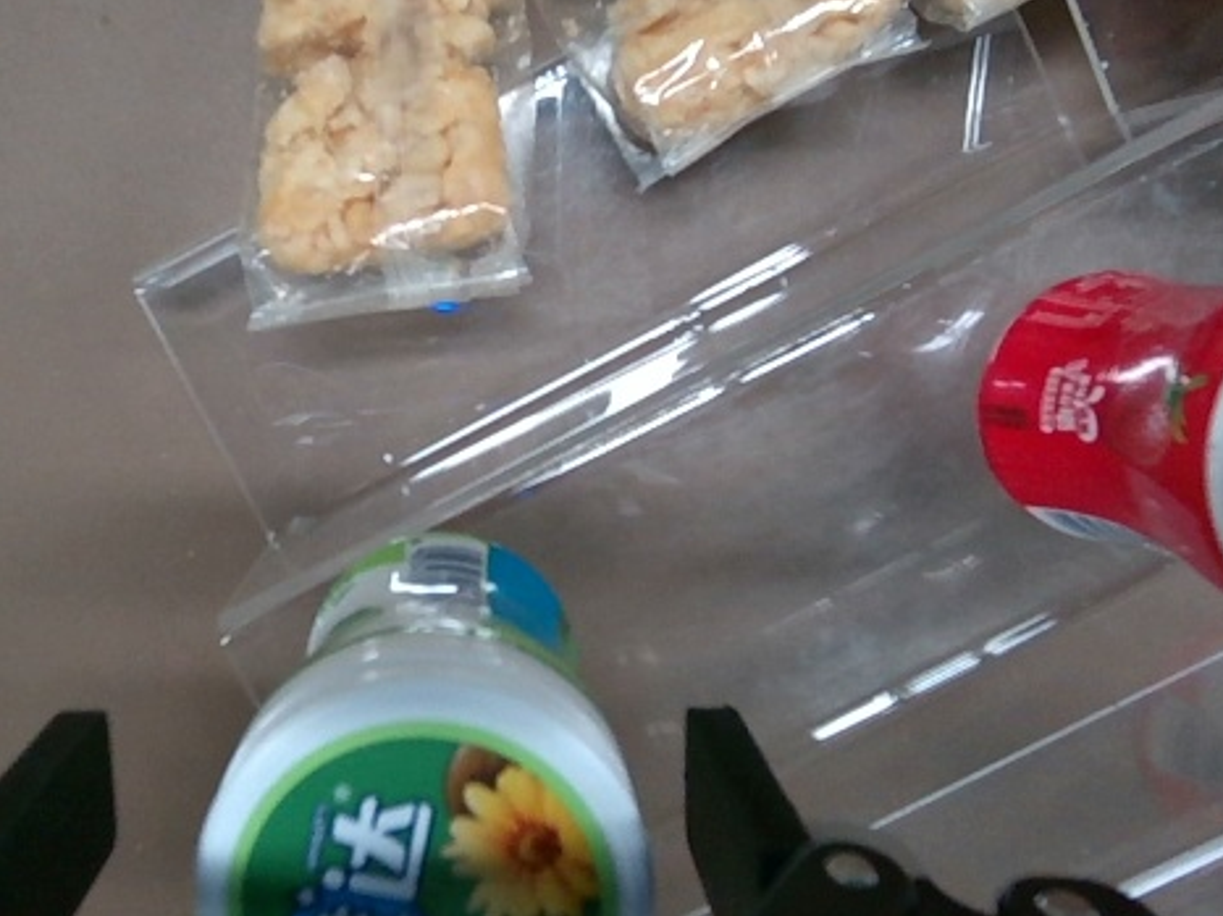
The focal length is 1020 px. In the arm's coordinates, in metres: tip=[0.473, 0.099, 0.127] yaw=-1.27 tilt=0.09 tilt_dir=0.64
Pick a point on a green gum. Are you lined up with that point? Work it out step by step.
Green gum: at (426, 841)
Going straight down, the gripper lands at: (407, 721)
Offset right in the picture ≈ 0.006 m
Offset up in the picture ≈ 0.000 m
Picture right, in the arm's axes = (cos(yaw), sin(yaw)) = (cos(-1.27), sin(-1.27)) = (0.296, -0.955)
Picture up, in the arm's axes = (-sin(yaw), cos(yaw)) = (0.955, 0.296)
Move = offset right · picture right + offset up · picture up = 0.006 · (0.296, -0.955) + 0.000 · (0.955, 0.296) = (0.002, -0.006) m
Target = tip + move = (0.473, 0.099) + (0.002, -0.006) = (0.475, 0.093) m
Length of the move = √(0.002² + (-0.006)²) = 0.006 m
Lined up (within 0.02 m)? 0.006 < 0.02, so yes
